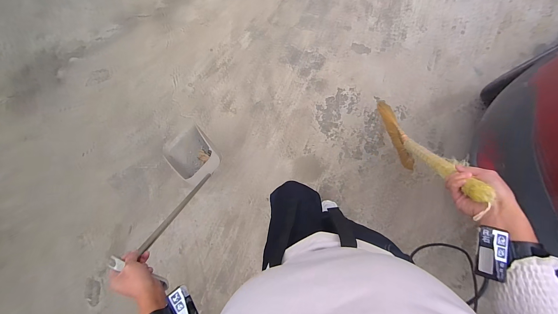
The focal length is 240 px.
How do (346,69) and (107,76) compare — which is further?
(107,76)

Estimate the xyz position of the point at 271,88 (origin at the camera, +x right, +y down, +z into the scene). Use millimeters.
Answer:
(-48, -430, 1492)

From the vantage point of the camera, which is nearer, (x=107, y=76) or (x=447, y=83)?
(x=447, y=83)

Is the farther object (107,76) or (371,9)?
(107,76)

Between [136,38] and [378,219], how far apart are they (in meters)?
2.010

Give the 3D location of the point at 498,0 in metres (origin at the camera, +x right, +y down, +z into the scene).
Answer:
(1.208, -0.859, 1.310)

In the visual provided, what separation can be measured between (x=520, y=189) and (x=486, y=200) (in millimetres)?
485

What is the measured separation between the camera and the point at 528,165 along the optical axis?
2.109ft

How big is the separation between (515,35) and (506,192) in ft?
4.780

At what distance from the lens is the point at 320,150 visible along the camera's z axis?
1403 millimetres

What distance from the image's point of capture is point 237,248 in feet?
4.668

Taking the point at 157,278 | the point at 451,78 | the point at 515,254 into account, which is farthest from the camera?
the point at 451,78

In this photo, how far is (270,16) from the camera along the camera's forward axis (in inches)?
60.45

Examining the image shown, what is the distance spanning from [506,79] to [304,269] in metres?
1.097

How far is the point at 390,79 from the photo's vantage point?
1357mm

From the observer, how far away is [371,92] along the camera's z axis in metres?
1.373

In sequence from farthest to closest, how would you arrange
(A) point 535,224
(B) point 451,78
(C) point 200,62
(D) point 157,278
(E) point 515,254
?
(C) point 200,62
(B) point 451,78
(A) point 535,224
(D) point 157,278
(E) point 515,254

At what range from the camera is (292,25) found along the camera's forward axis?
1512mm

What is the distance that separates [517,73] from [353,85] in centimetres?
70.8

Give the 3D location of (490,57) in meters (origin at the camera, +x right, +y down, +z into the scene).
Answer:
(1.137, -0.537, 1.281)

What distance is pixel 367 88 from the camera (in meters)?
1.380

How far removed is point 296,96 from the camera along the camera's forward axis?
4.785 feet

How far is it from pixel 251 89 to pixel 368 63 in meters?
0.719
